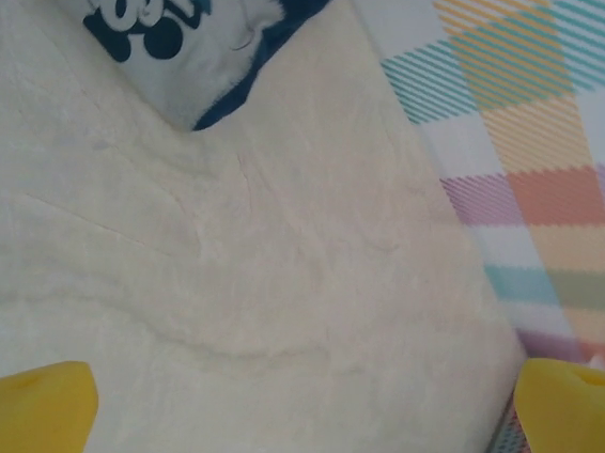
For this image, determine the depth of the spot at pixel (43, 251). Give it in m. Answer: ~0.248 m
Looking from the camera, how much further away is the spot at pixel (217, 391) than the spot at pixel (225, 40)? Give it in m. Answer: ~0.046 m
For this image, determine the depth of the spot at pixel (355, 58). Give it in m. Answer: ~0.427 m
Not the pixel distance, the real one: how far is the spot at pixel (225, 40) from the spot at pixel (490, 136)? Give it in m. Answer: ~0.313 m
